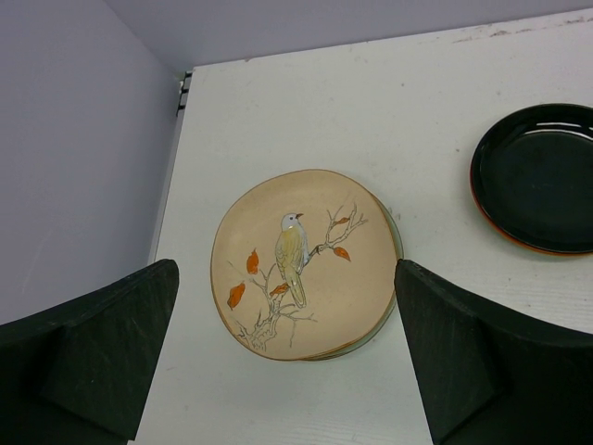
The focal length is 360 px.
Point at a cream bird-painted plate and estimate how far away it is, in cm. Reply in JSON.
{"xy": [308, 250], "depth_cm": 38.8}
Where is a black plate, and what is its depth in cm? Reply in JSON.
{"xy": [532, 162], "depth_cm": 35.0}
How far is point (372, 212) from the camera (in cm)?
36.8
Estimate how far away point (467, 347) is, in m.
0.086
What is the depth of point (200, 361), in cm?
41.0
